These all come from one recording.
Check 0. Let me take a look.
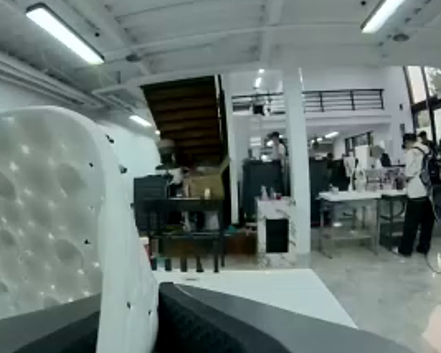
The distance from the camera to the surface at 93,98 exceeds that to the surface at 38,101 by 0.76 m.
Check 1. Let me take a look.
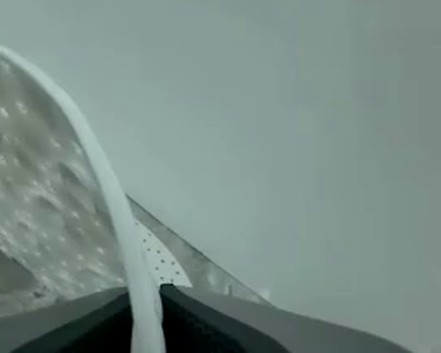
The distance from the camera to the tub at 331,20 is 0.16 m.
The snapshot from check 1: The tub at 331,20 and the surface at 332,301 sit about 0.30 m from each other.
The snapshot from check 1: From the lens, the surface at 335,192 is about 0.23 m away.
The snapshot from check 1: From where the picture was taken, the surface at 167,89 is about 0.24 m away.
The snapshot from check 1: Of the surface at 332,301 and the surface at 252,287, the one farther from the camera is the surface at 252,287.
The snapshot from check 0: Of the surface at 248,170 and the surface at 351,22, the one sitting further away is the surface at 248,170.
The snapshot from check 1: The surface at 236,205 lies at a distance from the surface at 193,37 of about 0.18 m.
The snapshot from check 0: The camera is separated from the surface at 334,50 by 3.38 m.
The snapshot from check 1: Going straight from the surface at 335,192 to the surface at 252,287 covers 0.19 m.
